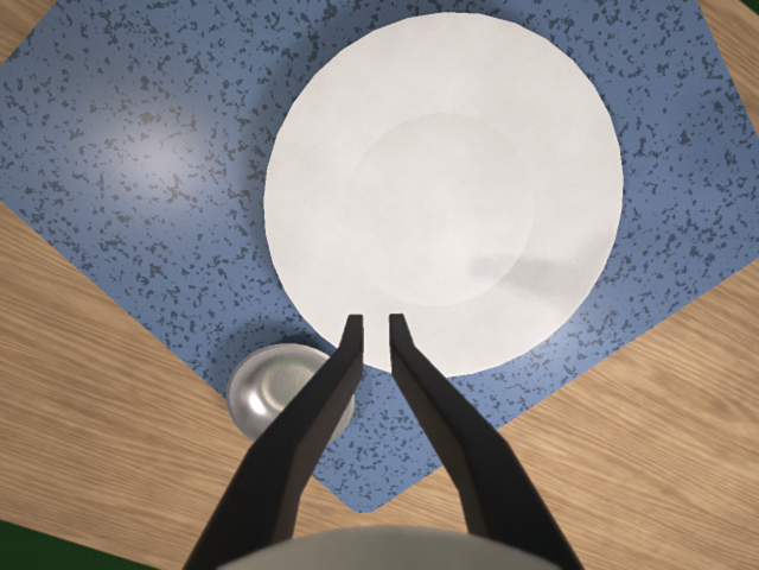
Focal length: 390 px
- What's the hand-relative offset to the point at 537,179?
- Right by 11.5 cm; up by 5.3 cm; forward by 12.7 cm.
- Determine whether the bowl @ 273,386 is within 12 cm of the end-effector fingertips.
- No.
- Which is more near to the fingers, the plate @ 445,190 or the point at 279,31?
- The plate @ 445,190.
- In the wrist camera image, what side-to-side and up-down translation aligns the tool tip with the point at 259,429?
- Left by 9.5 cm; down by 14.3 cm.
- tcp to the point at 259,429 along the approach axis, how far
- 10.8 cm.
